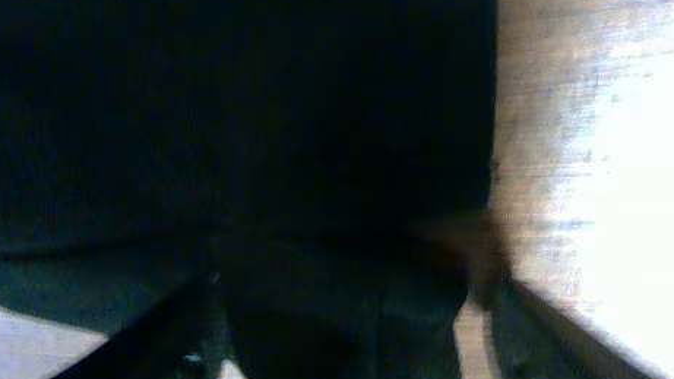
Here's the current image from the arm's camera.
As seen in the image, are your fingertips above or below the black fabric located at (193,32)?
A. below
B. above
A

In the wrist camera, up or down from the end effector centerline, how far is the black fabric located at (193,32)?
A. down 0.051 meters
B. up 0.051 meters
B

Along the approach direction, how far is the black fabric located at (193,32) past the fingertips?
0.010 meters.

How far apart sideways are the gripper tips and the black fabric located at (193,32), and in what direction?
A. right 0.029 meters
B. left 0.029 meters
B

